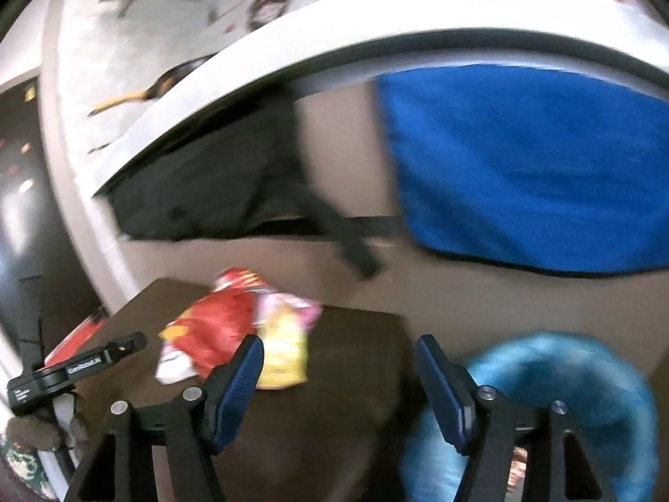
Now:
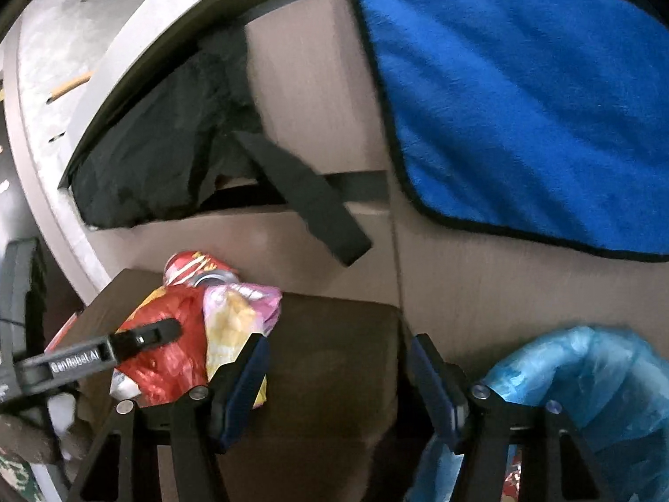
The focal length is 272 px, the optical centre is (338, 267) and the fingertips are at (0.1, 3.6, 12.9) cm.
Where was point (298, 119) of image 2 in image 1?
[335, 175]
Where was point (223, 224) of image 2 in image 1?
[263, 246]
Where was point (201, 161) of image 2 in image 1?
[256, 197]
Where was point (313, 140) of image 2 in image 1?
[347, 191]
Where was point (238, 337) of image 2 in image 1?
[282, 335]
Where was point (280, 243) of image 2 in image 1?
[311, 264]
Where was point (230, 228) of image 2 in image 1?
[269, 250]
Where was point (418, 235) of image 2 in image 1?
[420, 262]
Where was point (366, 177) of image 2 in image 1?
[383, 220]
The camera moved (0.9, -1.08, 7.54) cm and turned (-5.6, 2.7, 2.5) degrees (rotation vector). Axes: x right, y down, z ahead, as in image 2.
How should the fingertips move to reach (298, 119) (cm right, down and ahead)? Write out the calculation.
Same point in image 1: (335, 175)
Lens distortion: too large to triangulate
Depth by eye ≈ 15.9 cm
Right of the camera ≈ -2.6 cm
Down from the camera ≈ -9.7 cm
From the fingertips = (right, down, depth) - fingertips = (-2.6, -9.7, 15.9) - (0.1, 3.6, 12.9) = (-2.7, -13.3, 3.0) cm
Between the fingers? no
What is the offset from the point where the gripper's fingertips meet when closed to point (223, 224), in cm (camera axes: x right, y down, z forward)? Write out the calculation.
Same point in image 1: (263, 246)
Lens distortion: too large to triangulate
Depth by eye ≈ 25.8 cm
Right of the camera ≈ -11.8 cm
Down from the camera ≈ -4.3 cm
From the fingertips = (right, down, depth) - fingertips = (-11.8, -4.3, 25.8) - (0.1, 3.6, 12.9) = (-11.9, -7.9, 12.9) cm
Between the fingers? no
